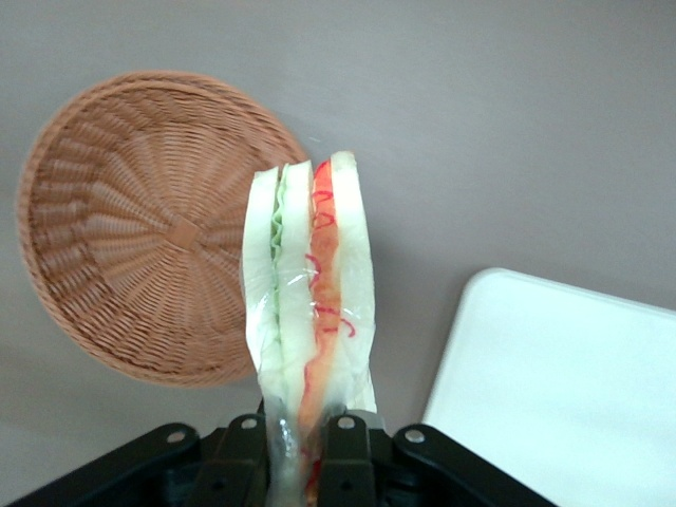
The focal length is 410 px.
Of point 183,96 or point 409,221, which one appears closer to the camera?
point 183,96

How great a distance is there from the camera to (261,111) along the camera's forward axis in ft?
1.13

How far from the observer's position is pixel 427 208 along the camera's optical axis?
0.41m

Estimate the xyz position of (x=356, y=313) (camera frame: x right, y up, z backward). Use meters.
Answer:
(0.005, -0.019, -0.144)

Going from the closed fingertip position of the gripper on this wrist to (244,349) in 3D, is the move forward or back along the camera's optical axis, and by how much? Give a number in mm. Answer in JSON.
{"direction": "forward", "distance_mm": 246}

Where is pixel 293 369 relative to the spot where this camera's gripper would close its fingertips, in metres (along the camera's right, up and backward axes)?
(-0.003, 0.017, 0.031)

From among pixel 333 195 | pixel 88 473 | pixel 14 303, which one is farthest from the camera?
pixel 14 303

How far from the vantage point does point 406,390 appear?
454 mm

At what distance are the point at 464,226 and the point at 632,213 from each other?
0.17m

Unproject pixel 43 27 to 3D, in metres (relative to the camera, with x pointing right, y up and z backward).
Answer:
(-0.287, 0.223, -0.395)

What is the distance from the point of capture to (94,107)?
357 millimetres

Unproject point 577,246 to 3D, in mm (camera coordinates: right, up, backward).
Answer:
(241, 13, -416)

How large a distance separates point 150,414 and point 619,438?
532 millimetres

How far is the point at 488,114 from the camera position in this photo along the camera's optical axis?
39.4 cm

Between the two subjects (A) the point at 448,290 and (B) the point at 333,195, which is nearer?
(B) the point at 333,195

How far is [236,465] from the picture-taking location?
0.304 feet

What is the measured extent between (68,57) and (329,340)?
0.43m

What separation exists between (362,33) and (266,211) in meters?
0.30

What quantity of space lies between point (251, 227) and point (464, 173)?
0.992ft

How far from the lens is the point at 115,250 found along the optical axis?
42.1 cm

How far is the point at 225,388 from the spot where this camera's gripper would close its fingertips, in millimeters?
335

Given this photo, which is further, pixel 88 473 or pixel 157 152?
pixel 157 152

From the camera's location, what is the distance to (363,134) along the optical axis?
402mm

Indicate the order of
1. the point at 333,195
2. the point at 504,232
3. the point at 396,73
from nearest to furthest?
the point at 333,195 < the point at 396,73 < the point at 504,232

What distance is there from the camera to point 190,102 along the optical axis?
0.36 meters

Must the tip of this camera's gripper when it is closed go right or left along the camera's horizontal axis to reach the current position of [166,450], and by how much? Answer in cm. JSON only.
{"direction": "left", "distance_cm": 3.2}

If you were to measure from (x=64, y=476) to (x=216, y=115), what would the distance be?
338 millimetres
